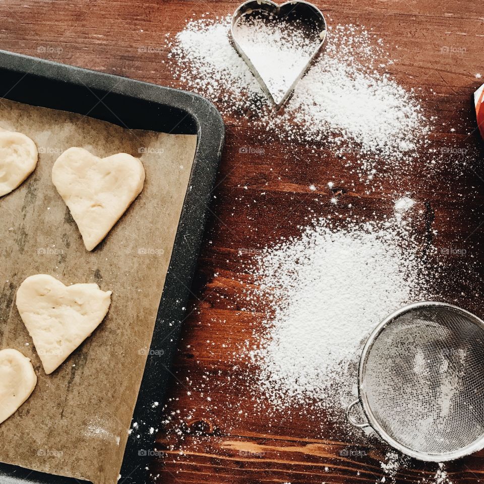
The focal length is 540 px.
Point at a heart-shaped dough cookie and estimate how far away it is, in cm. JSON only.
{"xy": [97, 189], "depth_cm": 39.5}
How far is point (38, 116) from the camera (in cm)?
40.1
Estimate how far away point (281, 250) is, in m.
0.396
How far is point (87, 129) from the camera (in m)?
0.400
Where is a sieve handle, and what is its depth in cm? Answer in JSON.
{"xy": [352, 419], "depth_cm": 38.8}
